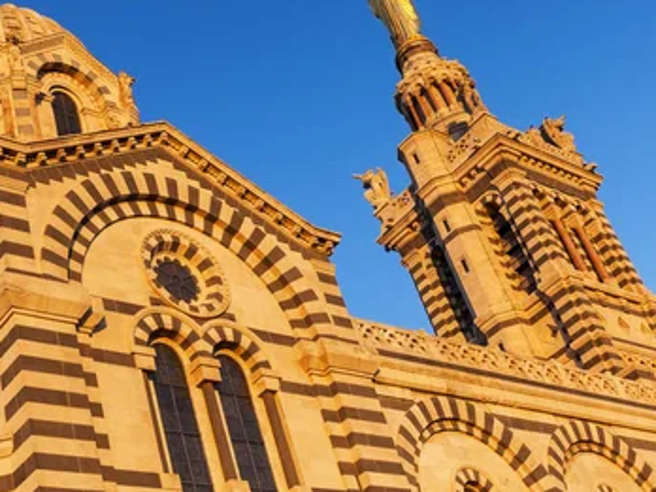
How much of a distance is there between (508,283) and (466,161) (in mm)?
5164

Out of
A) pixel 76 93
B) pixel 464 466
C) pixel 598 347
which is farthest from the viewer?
pixel 598 347

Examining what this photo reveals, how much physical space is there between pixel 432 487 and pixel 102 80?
14874mm

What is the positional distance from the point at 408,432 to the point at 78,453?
8926 mm

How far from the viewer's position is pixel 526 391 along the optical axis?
2598 centimetres

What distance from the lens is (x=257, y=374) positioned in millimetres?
19989

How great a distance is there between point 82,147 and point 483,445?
460 inches

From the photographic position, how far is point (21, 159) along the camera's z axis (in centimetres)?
1870

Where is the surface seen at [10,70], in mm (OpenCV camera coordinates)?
(-8384, -4635, 26263)

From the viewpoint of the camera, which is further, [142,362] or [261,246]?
[261,246]

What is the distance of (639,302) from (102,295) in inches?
972

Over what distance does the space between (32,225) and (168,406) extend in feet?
13.4

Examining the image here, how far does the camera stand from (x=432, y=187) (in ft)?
132

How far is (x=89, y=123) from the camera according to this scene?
2774 cm

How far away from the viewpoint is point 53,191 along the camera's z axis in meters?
19.0

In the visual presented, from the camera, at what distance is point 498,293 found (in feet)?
124

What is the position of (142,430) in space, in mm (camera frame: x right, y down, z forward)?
(-3155, 3144, 17140)

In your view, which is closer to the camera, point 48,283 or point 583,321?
point 48,283

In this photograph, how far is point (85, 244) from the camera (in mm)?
18979

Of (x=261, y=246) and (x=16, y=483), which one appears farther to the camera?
(x=261, y=246)

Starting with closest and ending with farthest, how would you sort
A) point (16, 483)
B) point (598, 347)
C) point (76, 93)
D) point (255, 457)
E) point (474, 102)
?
point (16, 483)
point (255, 457)
point (76, 93)
point (598, 347)
point (474, 102)

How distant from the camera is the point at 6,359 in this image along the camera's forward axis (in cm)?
1634

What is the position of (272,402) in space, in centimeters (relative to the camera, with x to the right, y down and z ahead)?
(-109, 305, 1985)
